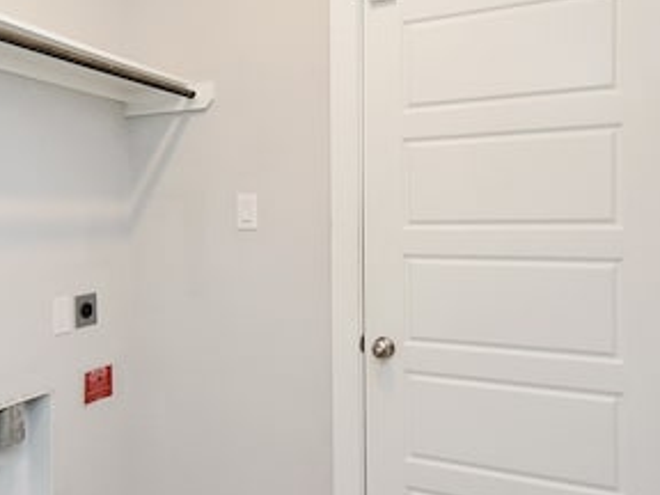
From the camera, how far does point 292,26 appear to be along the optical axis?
2067mm

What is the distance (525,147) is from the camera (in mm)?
1852

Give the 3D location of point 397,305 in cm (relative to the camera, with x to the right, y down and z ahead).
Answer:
(19, 18, 198)

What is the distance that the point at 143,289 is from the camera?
2251 millimetres

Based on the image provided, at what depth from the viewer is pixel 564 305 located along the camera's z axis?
1.85 m

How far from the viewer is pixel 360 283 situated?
2.01 meters

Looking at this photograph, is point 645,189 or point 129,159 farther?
point 129,159

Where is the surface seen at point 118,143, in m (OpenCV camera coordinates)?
(-0.79, -0.39, 2.19)

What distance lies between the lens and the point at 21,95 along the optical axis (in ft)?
5.70

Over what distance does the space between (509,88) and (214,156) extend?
3.16ft

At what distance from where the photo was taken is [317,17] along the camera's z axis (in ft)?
6.69

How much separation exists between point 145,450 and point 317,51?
5.14 feet

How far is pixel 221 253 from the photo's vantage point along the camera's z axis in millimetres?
2163

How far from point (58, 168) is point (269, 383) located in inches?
39.9

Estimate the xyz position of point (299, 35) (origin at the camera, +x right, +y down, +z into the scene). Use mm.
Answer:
(-115, -701, 2060)

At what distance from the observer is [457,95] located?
1.91m

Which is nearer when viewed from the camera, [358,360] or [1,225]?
[1,225]

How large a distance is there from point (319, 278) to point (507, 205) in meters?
0.60

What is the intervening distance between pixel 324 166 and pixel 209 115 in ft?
1.53

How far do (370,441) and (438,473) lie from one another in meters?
0.22

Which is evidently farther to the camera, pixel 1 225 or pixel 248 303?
pixel 248 303
